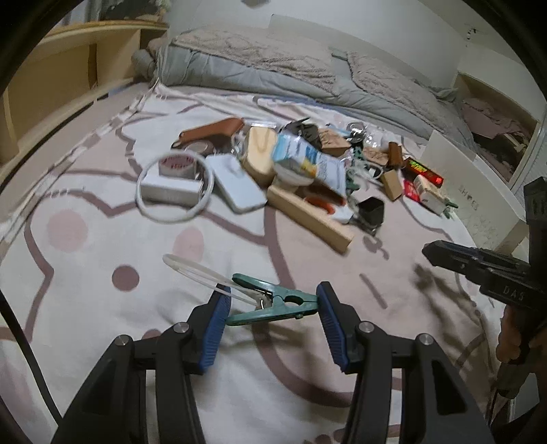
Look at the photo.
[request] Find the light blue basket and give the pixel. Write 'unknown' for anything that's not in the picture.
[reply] unknown
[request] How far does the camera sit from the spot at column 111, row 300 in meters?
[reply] 0.11
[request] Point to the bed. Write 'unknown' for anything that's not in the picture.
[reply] column 102, row 272
